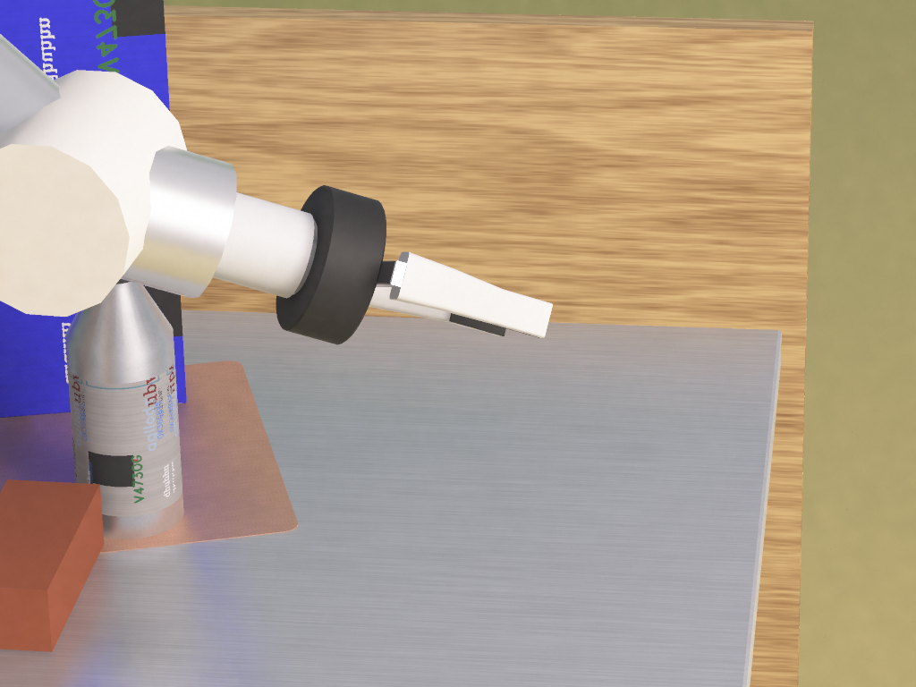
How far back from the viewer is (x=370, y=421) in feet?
7.425

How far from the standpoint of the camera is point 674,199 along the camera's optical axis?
2579mm

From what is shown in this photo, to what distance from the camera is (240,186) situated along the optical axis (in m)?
2.616

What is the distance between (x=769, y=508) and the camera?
2676 millimetres

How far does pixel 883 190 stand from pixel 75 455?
2536 mm

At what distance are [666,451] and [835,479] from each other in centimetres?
165.0

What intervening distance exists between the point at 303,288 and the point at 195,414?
1.809 ft

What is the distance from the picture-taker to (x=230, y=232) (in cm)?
171.7

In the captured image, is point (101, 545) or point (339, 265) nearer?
point (339, 265)

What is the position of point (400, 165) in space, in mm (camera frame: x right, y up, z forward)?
(-41, 126, 2594)

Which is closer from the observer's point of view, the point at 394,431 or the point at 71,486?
the point at 71,486

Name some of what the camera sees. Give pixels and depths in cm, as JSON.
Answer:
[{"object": "block", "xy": [45, 557], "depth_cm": 203.1}]

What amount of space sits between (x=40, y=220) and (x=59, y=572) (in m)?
0.399

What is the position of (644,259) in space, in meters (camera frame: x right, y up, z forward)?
(0.133, 0.059, 2.602)

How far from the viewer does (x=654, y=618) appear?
2.036 meters

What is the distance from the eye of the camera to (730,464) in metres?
2.202

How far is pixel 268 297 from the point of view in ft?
8.697
